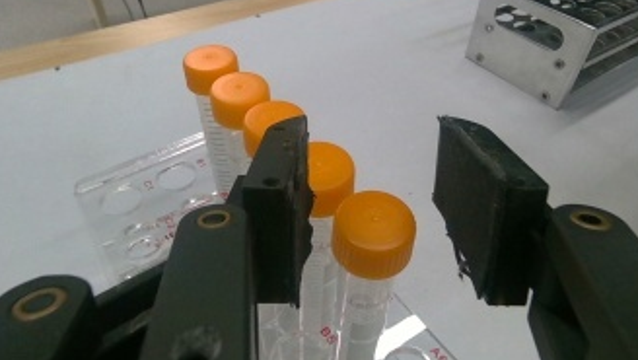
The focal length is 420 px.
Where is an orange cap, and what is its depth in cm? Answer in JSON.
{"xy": [374, 226], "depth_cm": 10.5}
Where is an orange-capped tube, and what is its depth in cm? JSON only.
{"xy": [269, 111], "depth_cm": 13.4}
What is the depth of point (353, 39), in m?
0.426
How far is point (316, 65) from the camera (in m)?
0.389
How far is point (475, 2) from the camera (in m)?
0.500
